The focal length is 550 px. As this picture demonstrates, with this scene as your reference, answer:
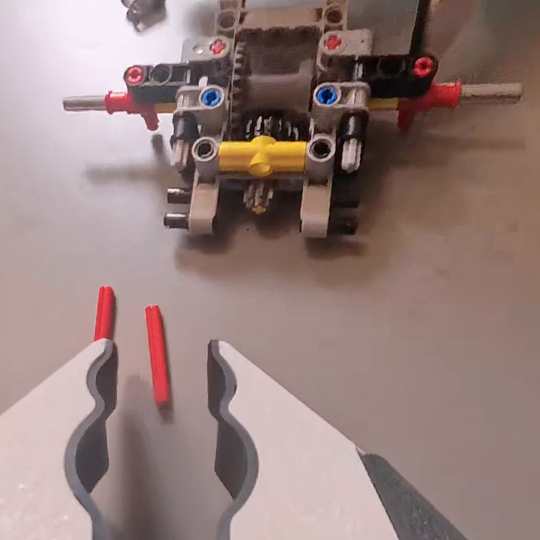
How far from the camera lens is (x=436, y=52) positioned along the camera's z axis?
18.8 cm

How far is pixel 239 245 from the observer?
0.583 feet

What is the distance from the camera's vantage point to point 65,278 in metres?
0.17

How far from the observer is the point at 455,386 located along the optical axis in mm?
154

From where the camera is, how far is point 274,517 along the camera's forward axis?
7.7 cm

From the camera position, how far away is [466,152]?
193 millimetres
